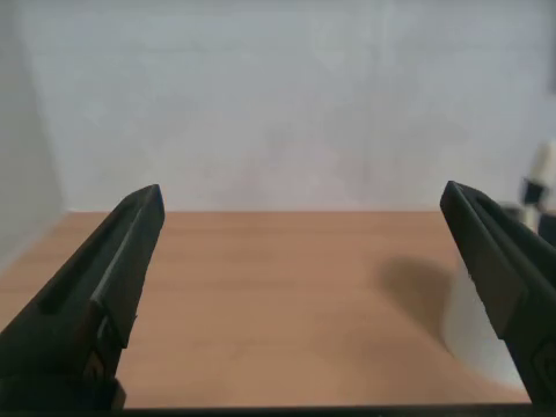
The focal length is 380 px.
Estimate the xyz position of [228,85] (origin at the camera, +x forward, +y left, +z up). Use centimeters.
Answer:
(89.7, 11.7, 29.4)

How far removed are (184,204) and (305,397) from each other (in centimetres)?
66.9

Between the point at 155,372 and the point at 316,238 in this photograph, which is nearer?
the point at 155,372

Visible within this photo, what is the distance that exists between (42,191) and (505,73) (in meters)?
1.172

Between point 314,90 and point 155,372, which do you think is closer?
point 155,372

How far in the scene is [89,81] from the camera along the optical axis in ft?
2.896

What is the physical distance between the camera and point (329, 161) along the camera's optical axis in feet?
3.244

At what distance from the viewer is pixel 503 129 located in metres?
0.973

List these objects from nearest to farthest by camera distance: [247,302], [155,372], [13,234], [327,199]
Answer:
[155,372]
[247,302]
[13,234]
[327,199]

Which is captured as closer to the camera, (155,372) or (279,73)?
(155,372)

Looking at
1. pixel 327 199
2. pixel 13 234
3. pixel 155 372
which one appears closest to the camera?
pixel 155 372

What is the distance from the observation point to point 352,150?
978mm

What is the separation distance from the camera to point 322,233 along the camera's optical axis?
2.977 ft

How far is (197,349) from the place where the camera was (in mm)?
552

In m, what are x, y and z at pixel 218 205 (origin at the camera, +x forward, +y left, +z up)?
(1.028, 0.162, 0.008)

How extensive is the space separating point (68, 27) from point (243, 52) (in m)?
0.395

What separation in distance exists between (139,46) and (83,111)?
213 mm

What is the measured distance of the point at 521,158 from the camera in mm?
1009

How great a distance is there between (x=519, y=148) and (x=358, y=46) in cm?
52.4

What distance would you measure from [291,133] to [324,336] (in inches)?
21.22

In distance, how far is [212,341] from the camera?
569mm

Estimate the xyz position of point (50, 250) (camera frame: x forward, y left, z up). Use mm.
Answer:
(810, 497, -92)

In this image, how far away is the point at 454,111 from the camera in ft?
3.108
